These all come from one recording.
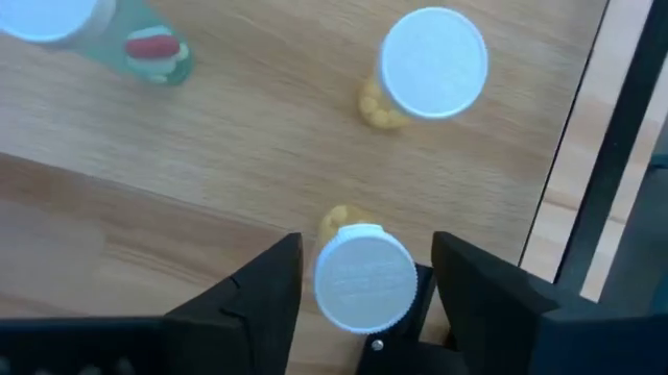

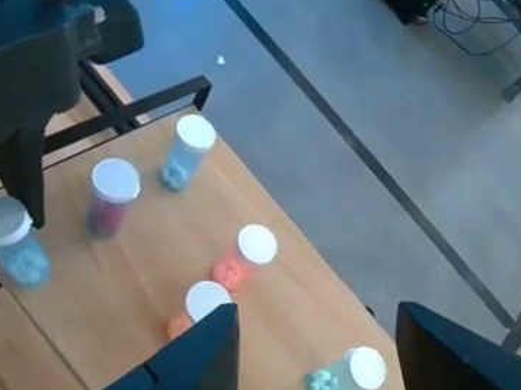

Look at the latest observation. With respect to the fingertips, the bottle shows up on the left side of the frame.
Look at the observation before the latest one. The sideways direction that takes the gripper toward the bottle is left.
